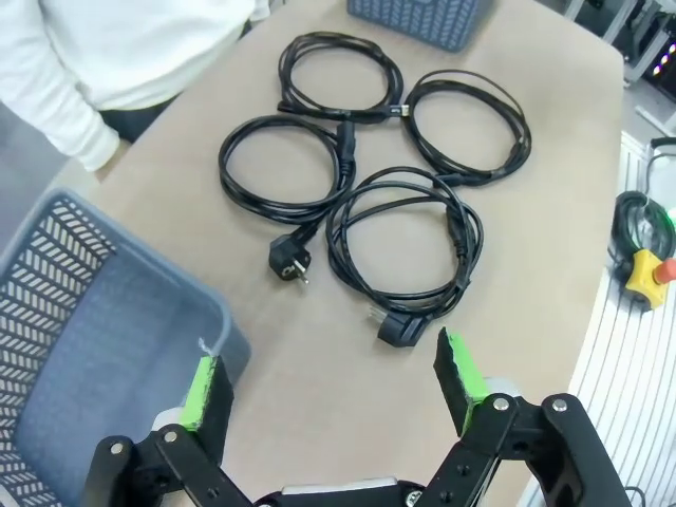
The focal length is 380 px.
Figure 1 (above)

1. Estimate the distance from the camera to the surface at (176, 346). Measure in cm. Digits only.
35.3
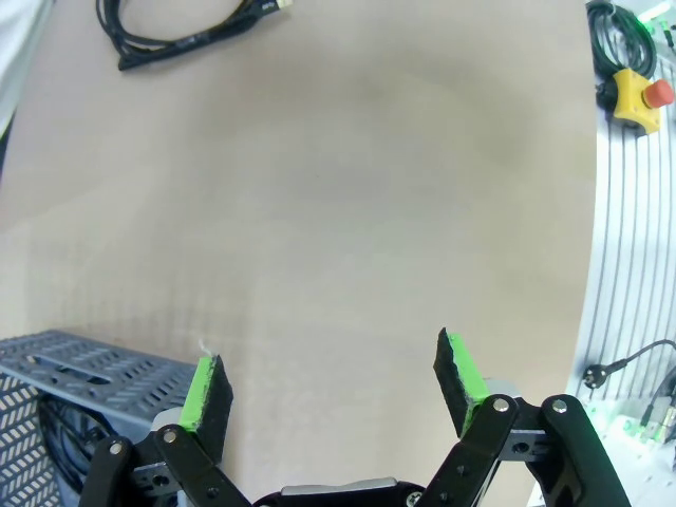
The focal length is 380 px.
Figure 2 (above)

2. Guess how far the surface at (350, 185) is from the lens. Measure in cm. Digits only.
29.5
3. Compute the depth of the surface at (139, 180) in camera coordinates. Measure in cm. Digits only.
29.2
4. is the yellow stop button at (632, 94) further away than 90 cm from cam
nope
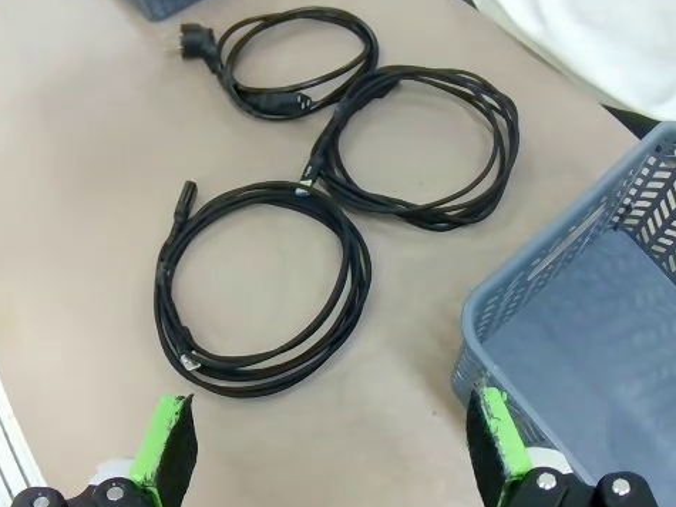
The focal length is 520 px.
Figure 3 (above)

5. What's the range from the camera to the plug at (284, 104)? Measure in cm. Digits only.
43.2
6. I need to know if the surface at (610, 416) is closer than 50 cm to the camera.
yep
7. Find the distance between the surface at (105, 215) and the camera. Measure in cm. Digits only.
43.0
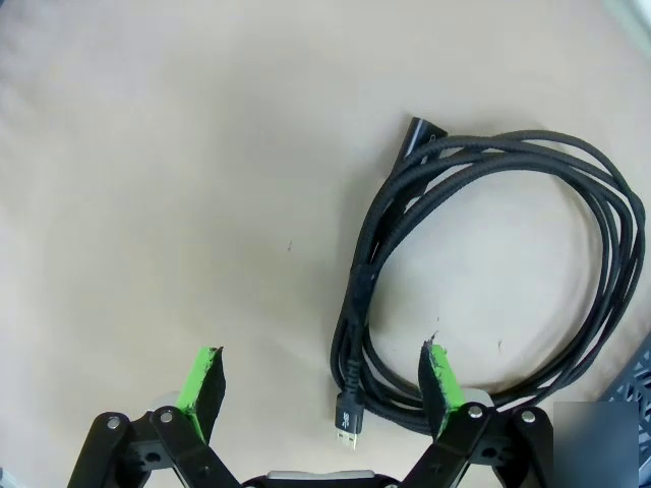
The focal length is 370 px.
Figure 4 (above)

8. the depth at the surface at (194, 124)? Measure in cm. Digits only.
14.9
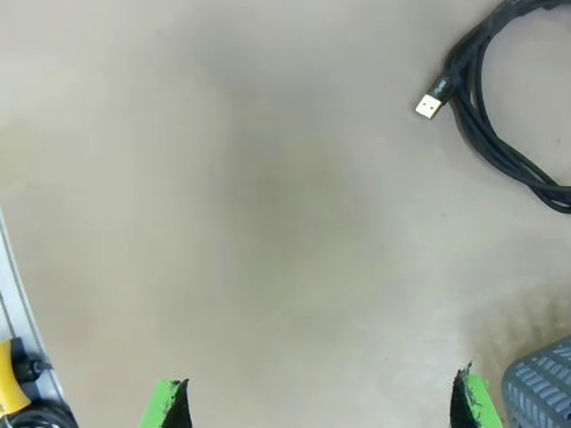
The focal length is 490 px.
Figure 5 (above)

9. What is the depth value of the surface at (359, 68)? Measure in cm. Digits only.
31.0
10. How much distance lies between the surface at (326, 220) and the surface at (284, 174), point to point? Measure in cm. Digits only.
4.0
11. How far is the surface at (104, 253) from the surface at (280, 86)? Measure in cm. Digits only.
16.3
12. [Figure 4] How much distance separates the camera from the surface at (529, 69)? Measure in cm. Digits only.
14.6
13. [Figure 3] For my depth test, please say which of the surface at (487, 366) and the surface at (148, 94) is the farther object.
surface at (148, 94)
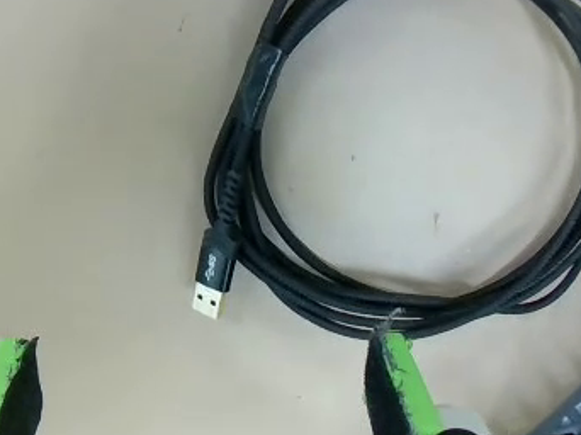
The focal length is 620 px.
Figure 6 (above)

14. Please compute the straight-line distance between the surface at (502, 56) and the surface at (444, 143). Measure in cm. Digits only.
4.3
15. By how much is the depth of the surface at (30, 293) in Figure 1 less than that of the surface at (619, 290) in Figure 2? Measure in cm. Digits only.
16.4
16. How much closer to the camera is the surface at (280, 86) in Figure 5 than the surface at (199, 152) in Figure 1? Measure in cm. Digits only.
12.2
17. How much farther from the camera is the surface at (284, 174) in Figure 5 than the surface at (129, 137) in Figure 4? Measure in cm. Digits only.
16.4
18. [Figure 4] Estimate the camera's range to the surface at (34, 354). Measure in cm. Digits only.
17.8
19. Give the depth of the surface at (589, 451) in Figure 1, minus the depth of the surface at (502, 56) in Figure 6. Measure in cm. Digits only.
-16.4
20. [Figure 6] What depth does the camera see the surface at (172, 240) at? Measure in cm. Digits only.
24.1
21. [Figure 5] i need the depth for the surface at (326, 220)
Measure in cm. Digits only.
30.9
